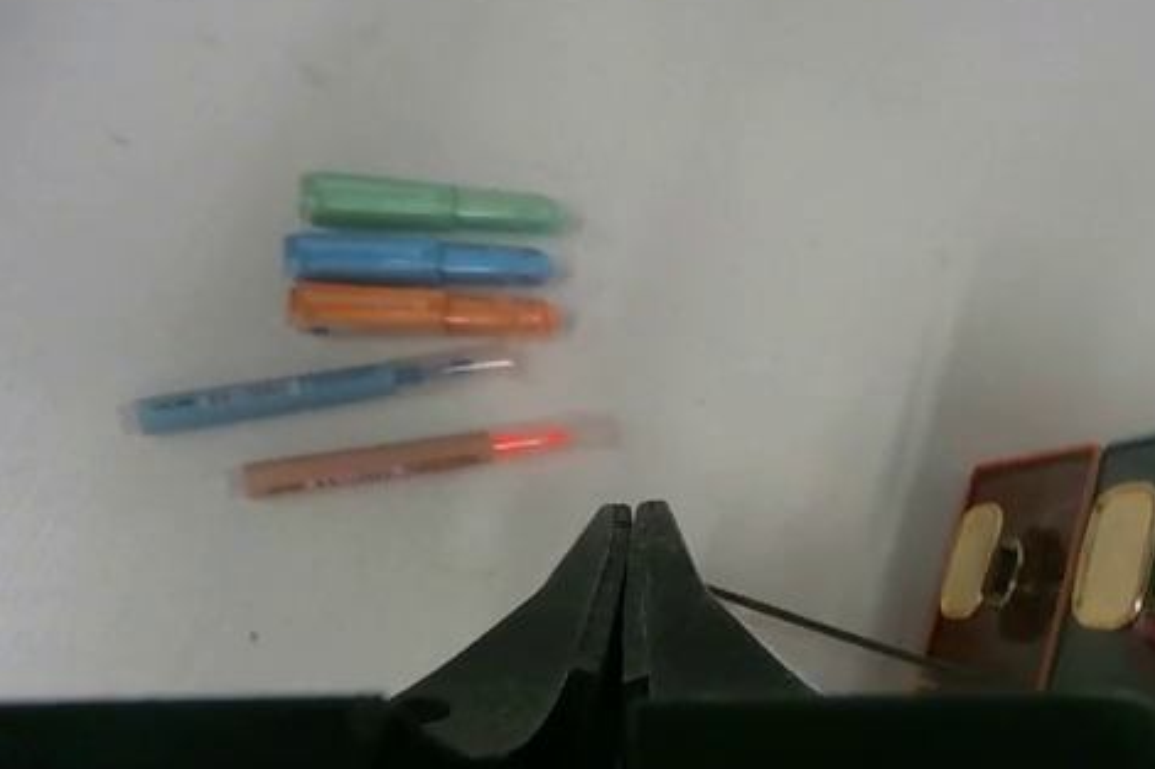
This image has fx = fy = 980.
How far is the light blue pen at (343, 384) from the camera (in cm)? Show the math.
True size ≈ 12.1 cm
Opposite edges: (126, 420), (517, 356)
Size in the image = sqrt((517 - 126)^2 + (420 - 356)^2) = 396 px
Depth = focal length * true size / size in the image = 980 * 12.1 / 396 = 29.9 cm
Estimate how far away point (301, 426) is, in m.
0.308
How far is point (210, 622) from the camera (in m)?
0.293
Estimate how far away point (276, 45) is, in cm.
32.5
